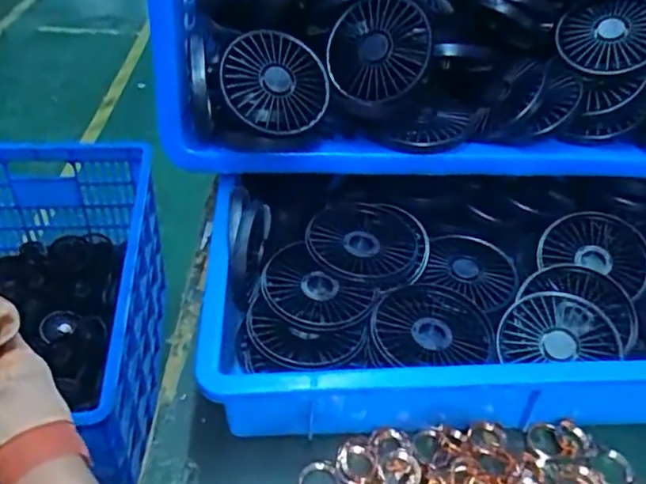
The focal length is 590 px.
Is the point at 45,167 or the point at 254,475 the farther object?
the point at 45,167

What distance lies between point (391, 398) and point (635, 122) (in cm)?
32.0

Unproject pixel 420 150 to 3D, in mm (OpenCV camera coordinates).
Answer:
(79, -74, 477)

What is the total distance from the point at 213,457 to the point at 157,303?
0.890 m

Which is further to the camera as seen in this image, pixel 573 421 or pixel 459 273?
pixel 459 273

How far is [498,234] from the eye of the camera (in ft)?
1.742

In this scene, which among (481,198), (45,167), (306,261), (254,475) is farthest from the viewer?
(45,167)

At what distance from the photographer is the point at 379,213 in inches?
19.51

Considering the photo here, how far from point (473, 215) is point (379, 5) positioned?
0.639ft

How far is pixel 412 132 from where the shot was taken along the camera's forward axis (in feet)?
1.589

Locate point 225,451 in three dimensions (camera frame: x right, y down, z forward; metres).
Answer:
(-0.067, 0.143, 0.403)

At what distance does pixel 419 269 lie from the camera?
46.3 cm

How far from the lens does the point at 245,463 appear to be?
39.6 centimetres

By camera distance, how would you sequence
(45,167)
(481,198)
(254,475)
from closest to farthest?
(254,475) → (481,198) → (45,167)

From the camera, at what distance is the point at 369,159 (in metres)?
0.482

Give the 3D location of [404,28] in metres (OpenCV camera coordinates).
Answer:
(0.064, -0.170, 0.467)

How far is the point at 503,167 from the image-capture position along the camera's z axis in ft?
1.610

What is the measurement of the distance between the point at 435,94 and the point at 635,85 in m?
0.165

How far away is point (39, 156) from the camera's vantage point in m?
1.165

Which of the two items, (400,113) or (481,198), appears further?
(481,198)

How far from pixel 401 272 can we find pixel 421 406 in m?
0.107

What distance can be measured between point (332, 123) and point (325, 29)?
0.086m

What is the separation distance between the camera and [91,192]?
1.236 m
